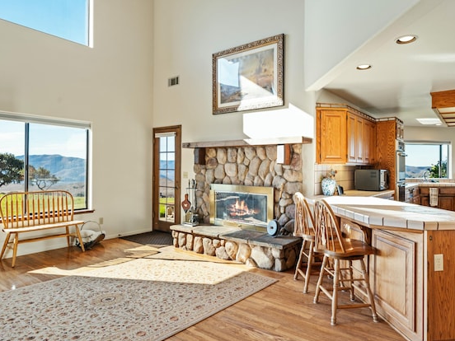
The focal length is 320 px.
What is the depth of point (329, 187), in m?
4.512
